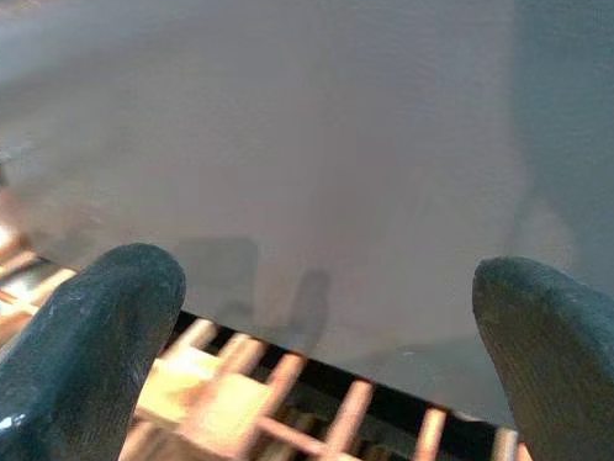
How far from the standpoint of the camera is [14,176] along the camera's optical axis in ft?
1.209

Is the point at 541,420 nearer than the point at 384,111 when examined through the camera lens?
Yes

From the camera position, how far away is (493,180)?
205mm

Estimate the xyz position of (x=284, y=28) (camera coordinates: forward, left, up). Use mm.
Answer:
(212, 10, 86)

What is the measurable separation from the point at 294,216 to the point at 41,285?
24.6 centimetres

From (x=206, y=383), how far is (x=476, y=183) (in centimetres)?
20.1

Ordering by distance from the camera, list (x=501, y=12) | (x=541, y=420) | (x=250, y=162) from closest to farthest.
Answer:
(x=541, y=420) → (x=501, y=12) → (x=250, y=162)

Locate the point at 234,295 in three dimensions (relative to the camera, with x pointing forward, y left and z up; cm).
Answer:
(31.9, 4.6, -4.2)

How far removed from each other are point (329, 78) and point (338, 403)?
20.4 cm

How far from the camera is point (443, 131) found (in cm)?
20.4

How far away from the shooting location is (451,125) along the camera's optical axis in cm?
20.2

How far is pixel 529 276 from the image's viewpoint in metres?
0.086

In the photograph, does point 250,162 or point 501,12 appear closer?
point 501,12

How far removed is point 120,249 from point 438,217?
16.5cm

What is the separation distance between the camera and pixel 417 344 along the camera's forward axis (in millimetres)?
270

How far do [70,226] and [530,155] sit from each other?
1.034 ft

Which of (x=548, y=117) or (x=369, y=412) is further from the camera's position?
(x=369, y=412)

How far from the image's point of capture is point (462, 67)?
7.42 inches

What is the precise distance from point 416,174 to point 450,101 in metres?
0.035

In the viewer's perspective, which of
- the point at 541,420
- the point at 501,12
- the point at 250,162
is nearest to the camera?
the point at 541,420

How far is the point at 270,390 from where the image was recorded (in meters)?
0.305

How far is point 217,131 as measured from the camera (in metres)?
0.256

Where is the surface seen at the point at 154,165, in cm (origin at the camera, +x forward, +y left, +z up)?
(29.1, 9.0, 3.8)
